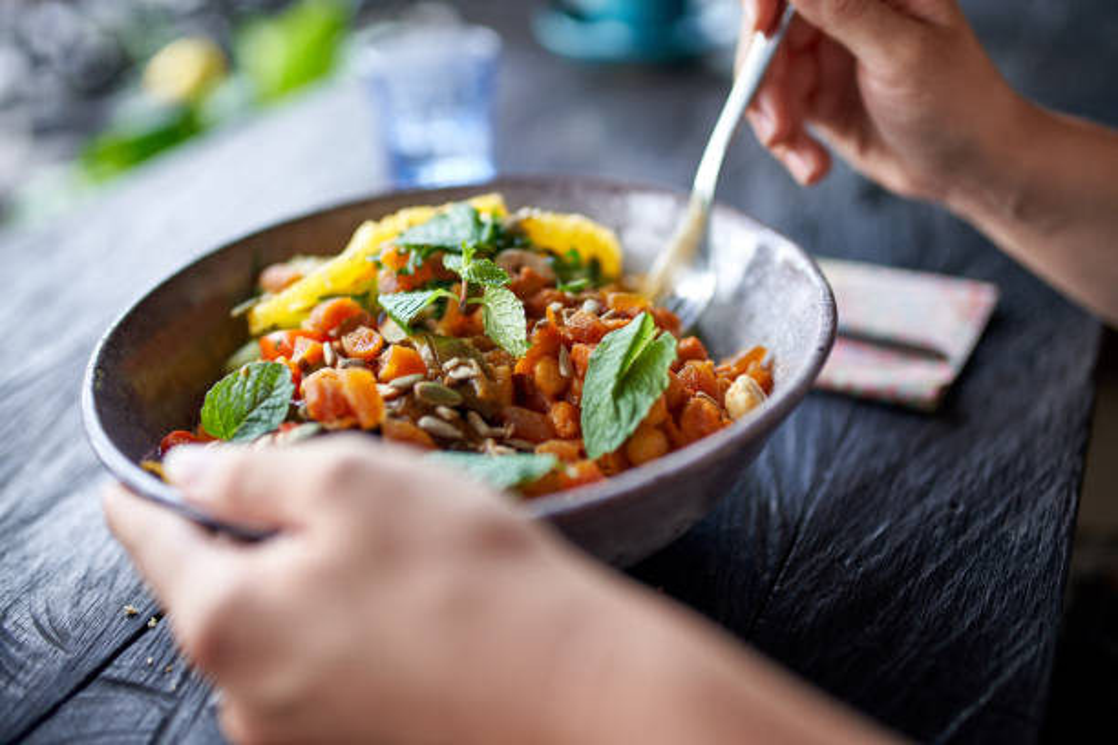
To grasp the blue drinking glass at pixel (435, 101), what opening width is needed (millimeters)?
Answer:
78 millimeters
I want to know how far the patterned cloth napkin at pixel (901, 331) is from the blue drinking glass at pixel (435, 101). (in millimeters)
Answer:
282 millimeters
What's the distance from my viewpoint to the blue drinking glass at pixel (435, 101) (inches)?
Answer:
28.2 inches
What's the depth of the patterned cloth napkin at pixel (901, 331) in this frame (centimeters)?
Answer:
54.0 centimeters
